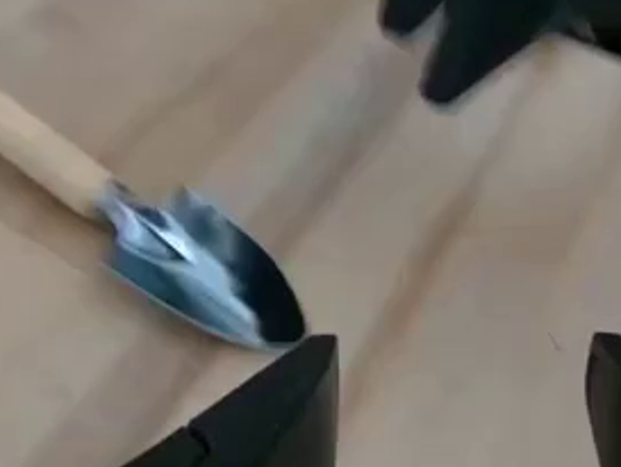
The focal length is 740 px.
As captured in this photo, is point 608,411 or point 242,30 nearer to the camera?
point 608,411

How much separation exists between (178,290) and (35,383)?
0.050m

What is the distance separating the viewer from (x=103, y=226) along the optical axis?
0.255 meters

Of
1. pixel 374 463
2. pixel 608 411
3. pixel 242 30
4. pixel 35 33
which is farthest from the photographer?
pixel 242 30

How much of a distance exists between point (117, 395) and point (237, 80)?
0.139 metres

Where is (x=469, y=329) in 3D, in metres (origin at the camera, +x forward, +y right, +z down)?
(0.270, 0.060, 0.036)

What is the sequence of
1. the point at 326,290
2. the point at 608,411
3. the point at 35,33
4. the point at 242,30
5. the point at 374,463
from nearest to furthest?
the point at 608,411, the point at 374,463, the point at 326,290, the point at 35,33, the point at 242,30

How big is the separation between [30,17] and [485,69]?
0.180 metres

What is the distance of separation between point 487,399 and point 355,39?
6.93 inches

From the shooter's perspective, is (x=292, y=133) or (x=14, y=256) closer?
(x=14, y=256)

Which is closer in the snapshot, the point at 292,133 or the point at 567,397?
the point at 567,397

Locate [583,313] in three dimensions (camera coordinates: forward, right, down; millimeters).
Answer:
(287, 111, 32)

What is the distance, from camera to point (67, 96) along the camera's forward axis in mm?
280

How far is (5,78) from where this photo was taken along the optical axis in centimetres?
27.8

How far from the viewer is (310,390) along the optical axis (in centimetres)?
8.5

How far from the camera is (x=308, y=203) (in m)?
0.282

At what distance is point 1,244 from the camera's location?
24.3 centimetres

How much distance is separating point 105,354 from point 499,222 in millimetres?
163

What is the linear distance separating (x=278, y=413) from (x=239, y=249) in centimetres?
18.3

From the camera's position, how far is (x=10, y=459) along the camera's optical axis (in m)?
0.211

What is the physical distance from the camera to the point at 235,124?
29.4 centimetres

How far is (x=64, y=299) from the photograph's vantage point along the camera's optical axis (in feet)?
0.783

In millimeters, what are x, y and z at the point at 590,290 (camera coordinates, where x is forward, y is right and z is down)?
(294, 116, 24)
